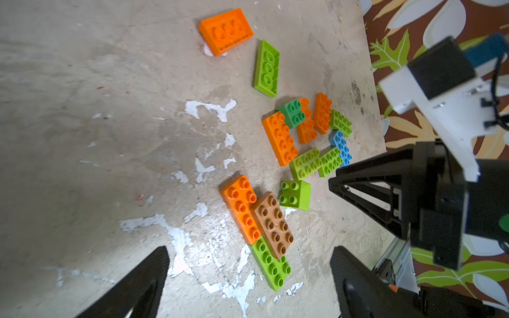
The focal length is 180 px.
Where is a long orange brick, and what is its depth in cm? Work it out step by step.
Position in the image: (237, 193)
Edges: (232, 182), (260, 235)
Size in the image = sqrt((260 - 232)^2 + (235 - 182)^2) = 60 px
Physical size: about 6.3 cm
Depth = focal length * physical size / size in the image = 180 * 6.3 / 60 = 18.9 cm
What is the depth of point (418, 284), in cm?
56.4
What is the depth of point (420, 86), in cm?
13.2
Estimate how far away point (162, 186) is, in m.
0.151
